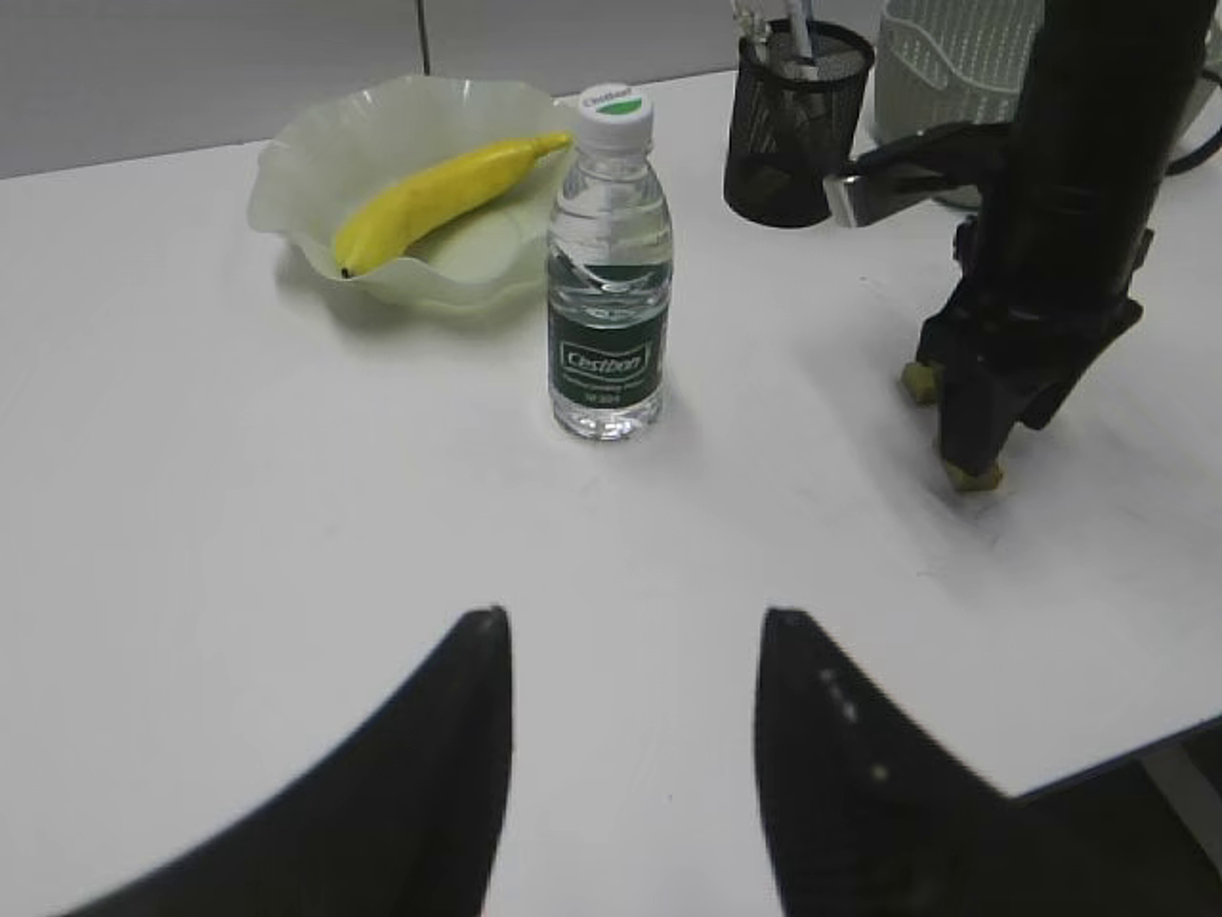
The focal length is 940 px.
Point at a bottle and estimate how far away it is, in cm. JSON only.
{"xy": [608, 237], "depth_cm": 39.1}
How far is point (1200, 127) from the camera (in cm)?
69.7
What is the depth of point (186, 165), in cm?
64.1
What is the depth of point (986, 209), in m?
0.379
